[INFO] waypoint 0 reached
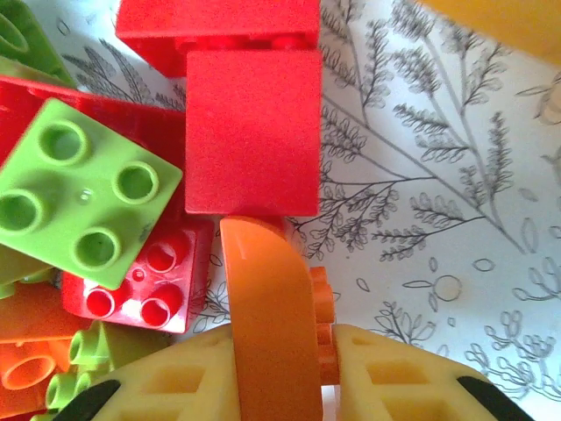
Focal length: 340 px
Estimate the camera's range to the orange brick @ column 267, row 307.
It's roughly 77 millimeters from the lens.

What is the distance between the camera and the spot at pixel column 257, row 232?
76 millimeters from the camera.

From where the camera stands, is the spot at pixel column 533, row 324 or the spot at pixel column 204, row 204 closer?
The spot at pixel column 204, row 204 is closest.

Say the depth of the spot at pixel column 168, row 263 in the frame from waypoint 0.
It's about 94 millimeters away.

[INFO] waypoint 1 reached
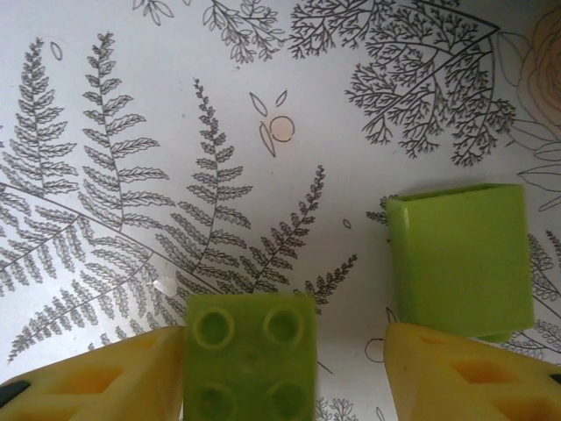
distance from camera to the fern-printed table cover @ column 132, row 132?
The fern-printed table cover @ column 132, row 132 sits about 98 millimeters away.

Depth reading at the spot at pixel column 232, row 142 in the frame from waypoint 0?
That's 79 millimeters.

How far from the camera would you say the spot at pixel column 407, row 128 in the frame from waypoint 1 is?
It's about 99 millimeters away.

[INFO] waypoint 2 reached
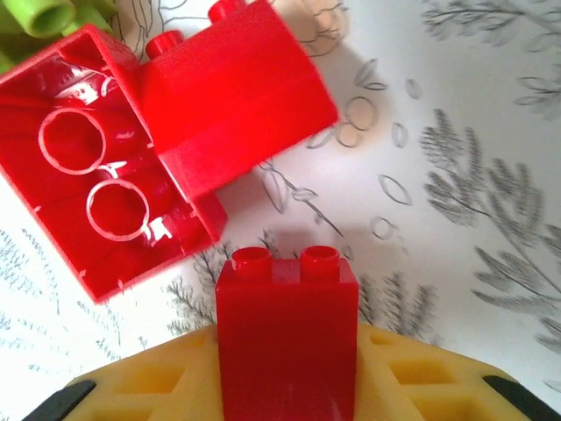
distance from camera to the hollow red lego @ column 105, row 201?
Around 73 millimeters.

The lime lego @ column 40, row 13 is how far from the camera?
It's roughly 62 millimeters from the lens.

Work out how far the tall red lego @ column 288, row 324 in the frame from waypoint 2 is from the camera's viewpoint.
76 millimeters.

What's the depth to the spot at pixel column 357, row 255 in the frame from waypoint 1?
I'd estimate 102 millimeters.

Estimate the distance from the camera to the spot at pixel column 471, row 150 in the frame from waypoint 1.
100 millimeters, roughly.

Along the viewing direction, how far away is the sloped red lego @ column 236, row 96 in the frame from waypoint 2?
61 millimeters or so.

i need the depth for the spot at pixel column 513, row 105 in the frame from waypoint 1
It's about 98 millimeters away.

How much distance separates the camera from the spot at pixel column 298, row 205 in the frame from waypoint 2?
94 millimeters, roughly.

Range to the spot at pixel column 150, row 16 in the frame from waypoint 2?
That's 82 millimeters.

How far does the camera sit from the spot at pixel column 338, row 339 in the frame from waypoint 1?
That's 105 millimeters.

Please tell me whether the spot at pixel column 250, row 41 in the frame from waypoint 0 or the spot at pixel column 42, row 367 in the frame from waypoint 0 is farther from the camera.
I think the spot at pixel column 42, row 367 in the frame from waypoint 0.

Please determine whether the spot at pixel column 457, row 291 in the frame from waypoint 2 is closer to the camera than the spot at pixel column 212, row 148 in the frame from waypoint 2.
no

